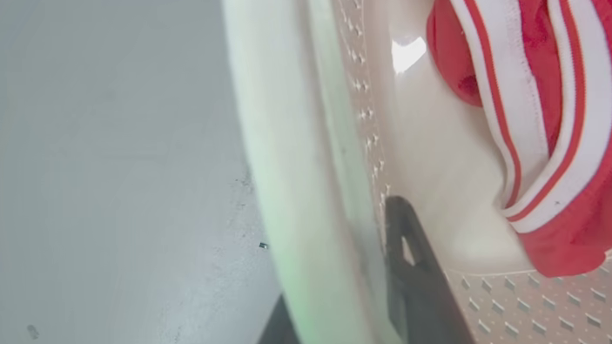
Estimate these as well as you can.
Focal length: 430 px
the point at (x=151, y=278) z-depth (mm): 321
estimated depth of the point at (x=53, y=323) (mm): 376
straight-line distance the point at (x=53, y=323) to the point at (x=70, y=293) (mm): 31
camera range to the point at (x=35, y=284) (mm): 379
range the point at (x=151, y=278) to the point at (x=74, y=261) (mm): 92
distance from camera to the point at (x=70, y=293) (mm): 371
